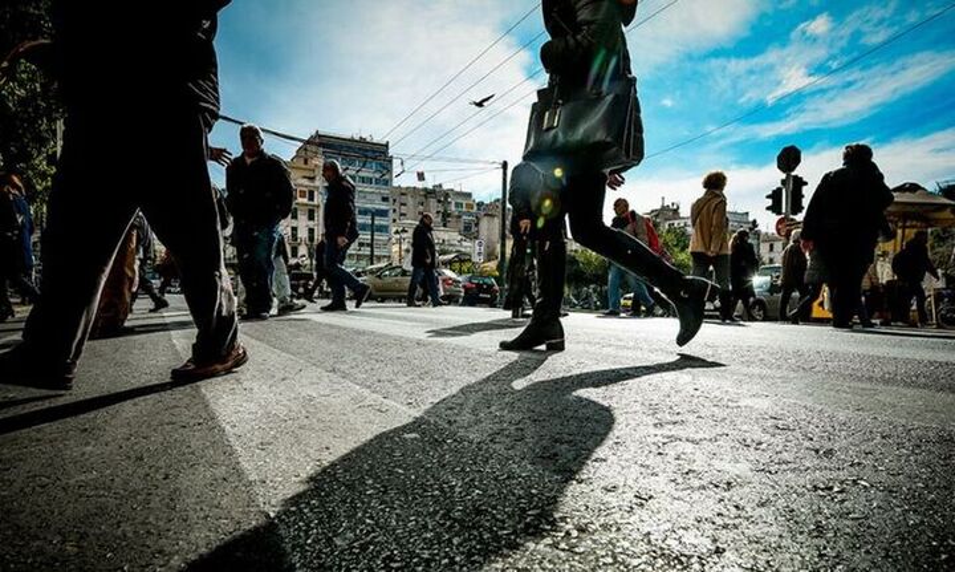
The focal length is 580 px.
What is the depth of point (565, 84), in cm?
256.9
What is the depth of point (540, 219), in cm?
267.0
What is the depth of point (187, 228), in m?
1.922
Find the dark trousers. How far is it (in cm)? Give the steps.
Pixel: (105, 224)
Edge pixels: (73, 362), (169, 118)
Size in the image = √((169 - 73)² + (362 - 118)²) = 262 px
Actual size ≈ 81.8 cm
Distance = focal length × actual size / size in the image = 580 × 81.8 / 262 = 181.1 cm
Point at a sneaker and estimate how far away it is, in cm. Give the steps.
Pixel: (211, 366)
Edge pixels: (173, 377), (247, 355)
Size in the image = √((247 - 173)² + (377 - 355)²) = 77 px
Actual size ≈ 26.2 cm
Distance = focal length × actual size / size in the image = 580 × 26.2 / 77 = 197.4 cm
